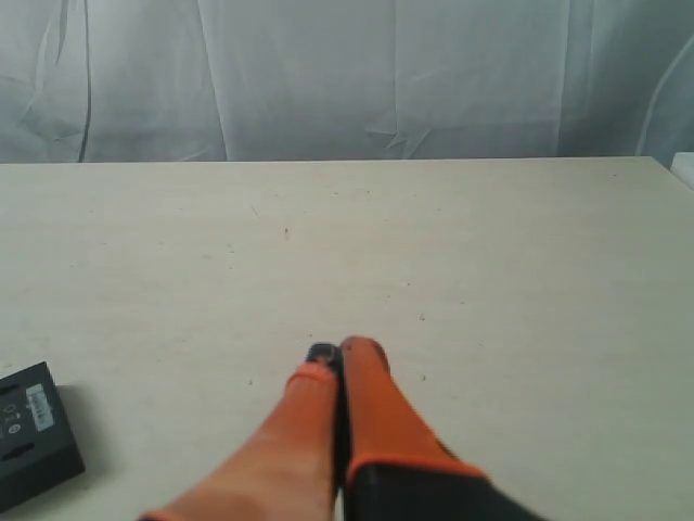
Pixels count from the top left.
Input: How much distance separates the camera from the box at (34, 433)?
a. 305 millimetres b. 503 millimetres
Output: a. 305 millimetres
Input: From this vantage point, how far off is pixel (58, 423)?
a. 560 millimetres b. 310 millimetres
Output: b. 310 millimetres
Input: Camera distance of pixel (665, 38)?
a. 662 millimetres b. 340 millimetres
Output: a. 662 millimetres
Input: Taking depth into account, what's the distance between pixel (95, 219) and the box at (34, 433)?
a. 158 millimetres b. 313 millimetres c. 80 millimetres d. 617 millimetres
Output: b. 313 millimetres
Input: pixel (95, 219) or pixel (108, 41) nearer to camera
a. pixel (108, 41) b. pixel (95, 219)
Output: b. pixel (95, 219)
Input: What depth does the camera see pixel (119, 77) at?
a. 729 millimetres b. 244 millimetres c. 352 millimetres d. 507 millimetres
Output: a. 729 millimetres
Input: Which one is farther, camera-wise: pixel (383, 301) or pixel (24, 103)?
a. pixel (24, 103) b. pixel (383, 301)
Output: a. pixel (24, 103)
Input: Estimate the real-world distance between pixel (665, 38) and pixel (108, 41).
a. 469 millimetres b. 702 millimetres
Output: b. 702 millimetres
